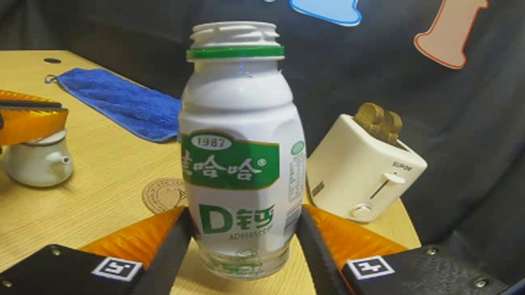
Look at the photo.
In this photo, the way the white toaster must go, left or right, to reach the white bottle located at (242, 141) is left.
the depth move for the small white teapot to reach the white bottle, relative to the camera, is closer
If the white bottle were picked up and set down at the round coaster located at (163, 193), it would have traveled across the image to the left.
If the robot picked up the white toaster, it would carry it to the small white teapot by moving it to the left in the frame.
The horizontal direction the white toaster must move in the image to reach the lid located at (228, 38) is left.
Moving the lid over to the blue towel located at (133, 105) requires a horizontal shift in the frame to the left.
toward the blue towel located at (133, 105), the camera-relative depth direction for the small white teapot: farther
Sliding the white toaster over to the lid would move it in the image in this vertical direction: up.
